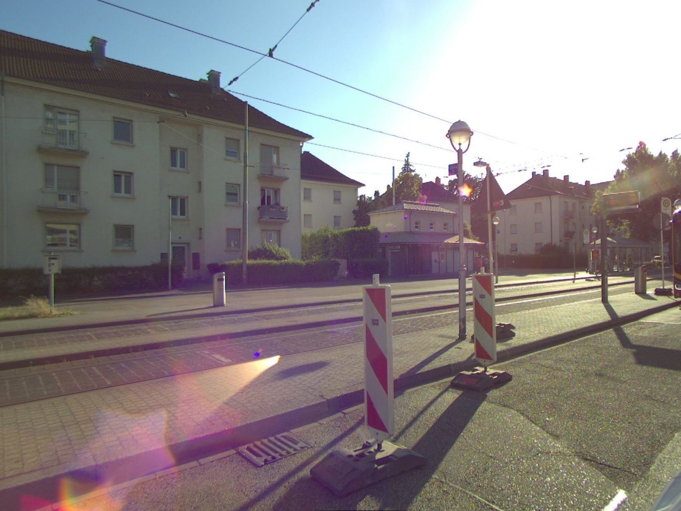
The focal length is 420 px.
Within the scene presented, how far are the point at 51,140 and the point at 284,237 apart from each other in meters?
14.3

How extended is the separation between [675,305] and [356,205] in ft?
136

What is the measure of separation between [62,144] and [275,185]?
12357 millimetres

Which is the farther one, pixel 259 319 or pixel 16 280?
pixel 16 280

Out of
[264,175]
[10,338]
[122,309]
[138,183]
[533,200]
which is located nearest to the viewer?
[10,338]

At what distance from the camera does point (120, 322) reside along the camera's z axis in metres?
10.9

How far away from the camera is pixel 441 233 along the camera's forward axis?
37.2 m

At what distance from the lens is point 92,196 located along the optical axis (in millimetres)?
23355

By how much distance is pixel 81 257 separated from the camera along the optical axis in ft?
75.5

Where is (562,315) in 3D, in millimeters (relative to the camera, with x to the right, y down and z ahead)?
(5108, 1336, 9491)

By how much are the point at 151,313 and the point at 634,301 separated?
1407cm

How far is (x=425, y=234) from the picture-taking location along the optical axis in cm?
3545

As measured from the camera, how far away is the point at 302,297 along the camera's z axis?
16.0 meters

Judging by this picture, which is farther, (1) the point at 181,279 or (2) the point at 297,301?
(1) the point at 181,279

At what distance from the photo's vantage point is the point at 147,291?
68.0ft

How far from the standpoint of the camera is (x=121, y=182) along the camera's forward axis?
80.0ft

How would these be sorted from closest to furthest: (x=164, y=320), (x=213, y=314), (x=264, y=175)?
(x=164, y=320), (x=213, y=314), (x=264, y=175)

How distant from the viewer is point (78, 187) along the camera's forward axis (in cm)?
2306

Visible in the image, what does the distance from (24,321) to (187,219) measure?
54.7 ft

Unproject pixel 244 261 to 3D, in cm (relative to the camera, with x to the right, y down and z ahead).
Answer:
(-536, 34, 2401)

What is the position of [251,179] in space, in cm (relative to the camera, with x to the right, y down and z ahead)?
(-606, -494, 2902)

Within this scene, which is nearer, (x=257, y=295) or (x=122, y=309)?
(x=122, y=309)

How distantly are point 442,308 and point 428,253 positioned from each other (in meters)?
22.7
